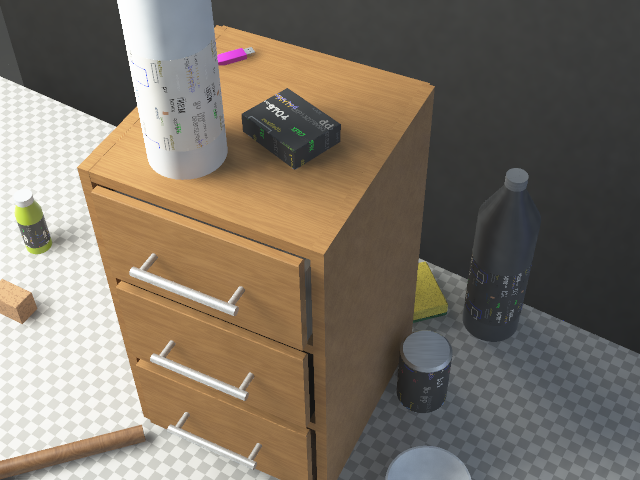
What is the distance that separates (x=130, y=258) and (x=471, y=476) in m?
0.574

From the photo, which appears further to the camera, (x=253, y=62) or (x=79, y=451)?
(x=79, y=451)

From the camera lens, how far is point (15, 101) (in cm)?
190.3

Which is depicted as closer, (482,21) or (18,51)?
(482,21)

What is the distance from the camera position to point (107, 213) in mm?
1043

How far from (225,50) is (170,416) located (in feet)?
1.673

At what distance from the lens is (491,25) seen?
1587 millimetres

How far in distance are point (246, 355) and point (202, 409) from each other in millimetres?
185

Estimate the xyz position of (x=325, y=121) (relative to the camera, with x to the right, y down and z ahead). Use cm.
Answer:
(0.6, -13.0, 103.7)

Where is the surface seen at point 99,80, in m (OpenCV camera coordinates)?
(-0.539, -0.390, 2.313)

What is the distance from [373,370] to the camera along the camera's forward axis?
4.278 feet

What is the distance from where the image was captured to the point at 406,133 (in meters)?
1.073

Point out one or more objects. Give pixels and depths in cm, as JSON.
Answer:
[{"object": "USB stick", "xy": [234, 56], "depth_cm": 115.6}]

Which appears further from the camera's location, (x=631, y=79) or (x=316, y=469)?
(x=631, y=79)

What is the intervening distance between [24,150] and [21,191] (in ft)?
0.904

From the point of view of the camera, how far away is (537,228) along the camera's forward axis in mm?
1316

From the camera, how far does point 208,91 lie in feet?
3.123

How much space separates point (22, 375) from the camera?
4.730 feet
